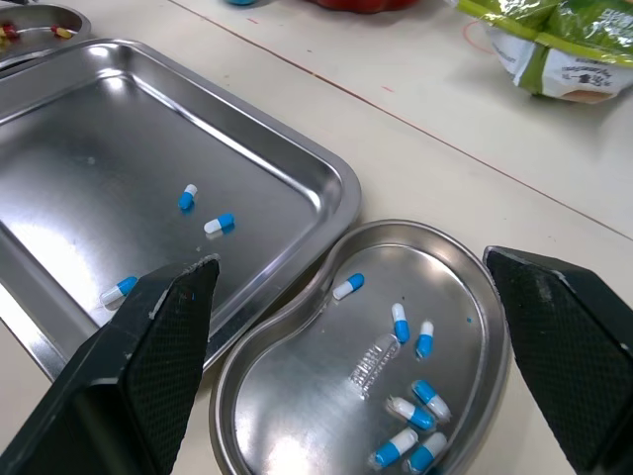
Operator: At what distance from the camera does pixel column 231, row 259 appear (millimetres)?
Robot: ~246 mm
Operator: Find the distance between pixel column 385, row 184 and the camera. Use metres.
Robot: ~0.287 m
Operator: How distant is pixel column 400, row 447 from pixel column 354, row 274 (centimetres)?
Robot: ~9.7 cm
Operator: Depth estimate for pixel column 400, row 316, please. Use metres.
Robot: ~0.221 m
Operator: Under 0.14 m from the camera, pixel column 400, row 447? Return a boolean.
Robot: False
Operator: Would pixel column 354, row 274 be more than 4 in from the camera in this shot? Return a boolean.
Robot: True
